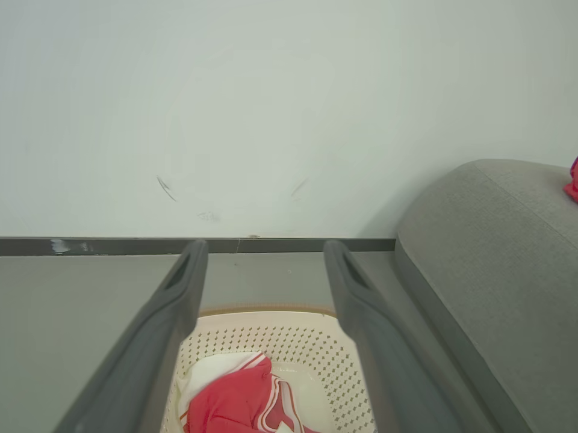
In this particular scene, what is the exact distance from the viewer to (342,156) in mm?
590

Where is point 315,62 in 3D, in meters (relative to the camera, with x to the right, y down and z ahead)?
(0.040, -0.235, 0.451)

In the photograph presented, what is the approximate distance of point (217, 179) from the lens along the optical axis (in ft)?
1.822

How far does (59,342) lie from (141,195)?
0.278 metres

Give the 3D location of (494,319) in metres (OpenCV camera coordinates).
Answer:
(0.334, 0.168, 0.497)

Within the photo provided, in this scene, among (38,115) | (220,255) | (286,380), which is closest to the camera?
(38,115)

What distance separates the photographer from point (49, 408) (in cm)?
39.2

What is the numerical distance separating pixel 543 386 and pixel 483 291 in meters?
0.148

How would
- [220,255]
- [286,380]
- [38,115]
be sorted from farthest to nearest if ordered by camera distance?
[220,255], [286,380], [38,115]

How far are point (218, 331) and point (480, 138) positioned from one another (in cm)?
64.3

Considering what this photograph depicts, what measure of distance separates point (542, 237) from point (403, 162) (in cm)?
27.3

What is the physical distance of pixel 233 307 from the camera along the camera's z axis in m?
0.413

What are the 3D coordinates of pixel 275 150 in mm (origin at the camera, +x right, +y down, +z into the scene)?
(-24, -121, 542)

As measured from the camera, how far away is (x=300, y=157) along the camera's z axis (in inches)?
22.36

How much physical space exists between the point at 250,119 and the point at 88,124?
0.818 ft

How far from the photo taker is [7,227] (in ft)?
1.673

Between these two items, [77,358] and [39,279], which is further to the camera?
[39,279]

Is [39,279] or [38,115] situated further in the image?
[39,279]

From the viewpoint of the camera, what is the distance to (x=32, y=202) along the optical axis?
490mm

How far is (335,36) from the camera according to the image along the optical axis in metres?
0.430

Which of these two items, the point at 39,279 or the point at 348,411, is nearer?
the point at 348,411

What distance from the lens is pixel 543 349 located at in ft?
1.413

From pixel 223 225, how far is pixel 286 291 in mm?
201
